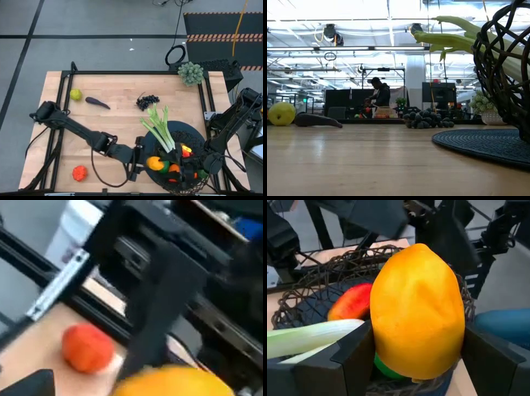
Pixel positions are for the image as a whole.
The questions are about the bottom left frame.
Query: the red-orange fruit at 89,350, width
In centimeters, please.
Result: 7.8
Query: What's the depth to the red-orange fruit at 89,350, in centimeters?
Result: 51.3
